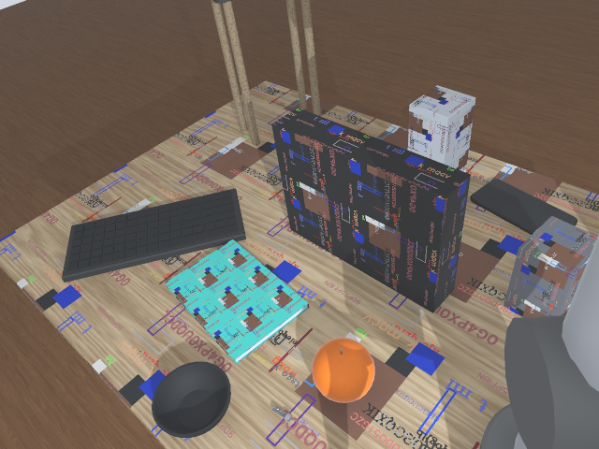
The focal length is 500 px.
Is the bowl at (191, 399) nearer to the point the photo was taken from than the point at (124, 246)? yes
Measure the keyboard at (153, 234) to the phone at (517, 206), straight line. 60.2 centimeters
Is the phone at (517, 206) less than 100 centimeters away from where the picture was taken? yes
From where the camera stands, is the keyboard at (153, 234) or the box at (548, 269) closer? the box
